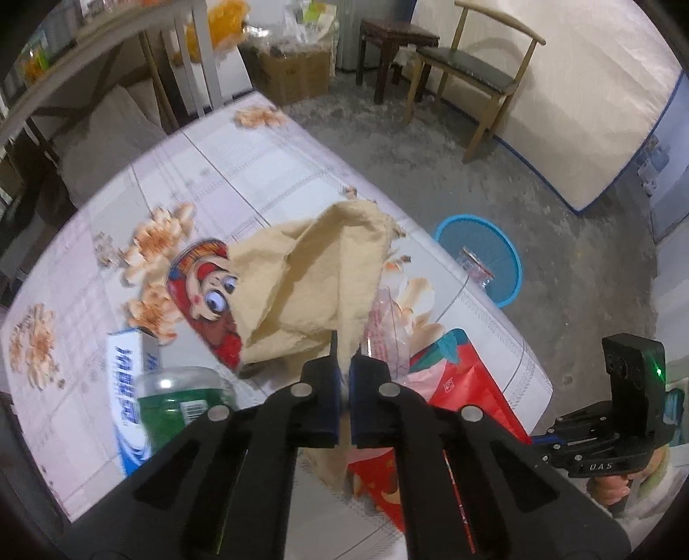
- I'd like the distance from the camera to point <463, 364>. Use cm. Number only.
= 19
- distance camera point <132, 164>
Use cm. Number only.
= 29
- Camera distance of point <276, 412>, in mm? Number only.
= 67
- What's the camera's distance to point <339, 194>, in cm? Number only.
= 27
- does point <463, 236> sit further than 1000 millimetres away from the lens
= nope
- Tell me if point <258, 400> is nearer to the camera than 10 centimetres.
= nope
